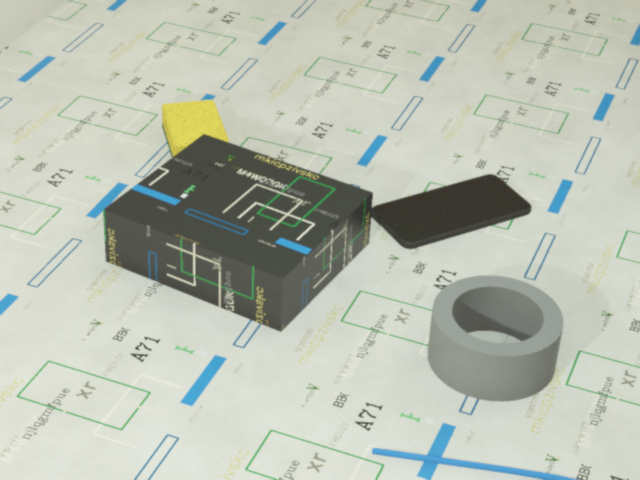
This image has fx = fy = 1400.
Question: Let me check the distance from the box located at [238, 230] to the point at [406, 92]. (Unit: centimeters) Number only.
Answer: 41

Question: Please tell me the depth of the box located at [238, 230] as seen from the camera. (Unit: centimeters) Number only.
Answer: 122

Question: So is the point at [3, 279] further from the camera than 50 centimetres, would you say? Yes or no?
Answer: yes

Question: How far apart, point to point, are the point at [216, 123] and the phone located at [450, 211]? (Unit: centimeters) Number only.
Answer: 26

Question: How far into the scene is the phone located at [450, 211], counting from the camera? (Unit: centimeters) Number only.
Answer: 135

